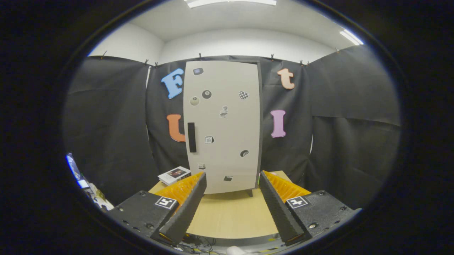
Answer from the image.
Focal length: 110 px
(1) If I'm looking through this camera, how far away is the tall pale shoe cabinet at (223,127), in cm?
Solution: Looks like 52.9 centimeters.
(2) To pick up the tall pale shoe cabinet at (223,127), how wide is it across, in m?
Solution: It measures about 0.361 meters.
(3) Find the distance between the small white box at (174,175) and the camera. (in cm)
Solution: It's about 74.3 centimeters away.
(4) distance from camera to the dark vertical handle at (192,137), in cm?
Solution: The depth is 50.7 centimeters.
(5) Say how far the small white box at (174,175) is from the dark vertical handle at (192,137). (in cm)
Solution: The distance is about 50.4 centimeters.
